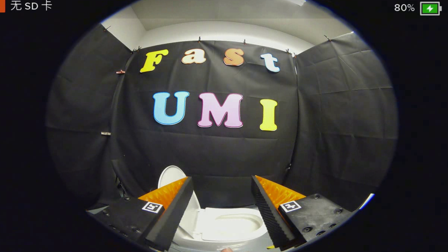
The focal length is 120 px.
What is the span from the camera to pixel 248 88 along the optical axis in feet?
3.38

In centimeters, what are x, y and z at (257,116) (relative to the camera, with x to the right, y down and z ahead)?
(29.0, -9.3, 102.3)

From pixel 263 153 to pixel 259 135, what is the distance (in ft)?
0.62

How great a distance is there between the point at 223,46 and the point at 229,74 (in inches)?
16.91

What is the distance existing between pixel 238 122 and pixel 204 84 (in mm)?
476

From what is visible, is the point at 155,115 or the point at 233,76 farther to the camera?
the point at 233,76

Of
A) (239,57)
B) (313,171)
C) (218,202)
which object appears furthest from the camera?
(239,57)

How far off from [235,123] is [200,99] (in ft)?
1.22

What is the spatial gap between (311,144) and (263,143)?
48.6 cm

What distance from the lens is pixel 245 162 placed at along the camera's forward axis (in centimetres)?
98.2

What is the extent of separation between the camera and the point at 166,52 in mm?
962

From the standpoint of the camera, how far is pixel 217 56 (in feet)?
3.33

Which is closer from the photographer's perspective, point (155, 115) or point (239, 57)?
point (155, 115)

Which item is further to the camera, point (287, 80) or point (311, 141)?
point (287, 80)

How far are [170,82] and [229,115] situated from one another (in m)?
0.63

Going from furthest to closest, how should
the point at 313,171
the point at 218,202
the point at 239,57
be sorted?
the point at 239,57 → the point at 218,202 → the point at 313,171

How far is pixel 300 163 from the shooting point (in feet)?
3.19

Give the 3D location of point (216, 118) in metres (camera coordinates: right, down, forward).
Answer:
(-0.058, -0.072, 0.980)

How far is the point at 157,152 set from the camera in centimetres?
90.7

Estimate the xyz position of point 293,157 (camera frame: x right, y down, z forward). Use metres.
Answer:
(0.721, 0.376, 1.074)

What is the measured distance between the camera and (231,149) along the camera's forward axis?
0.98 meters

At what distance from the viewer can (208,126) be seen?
969 millimetres

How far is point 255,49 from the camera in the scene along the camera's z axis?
1.06m
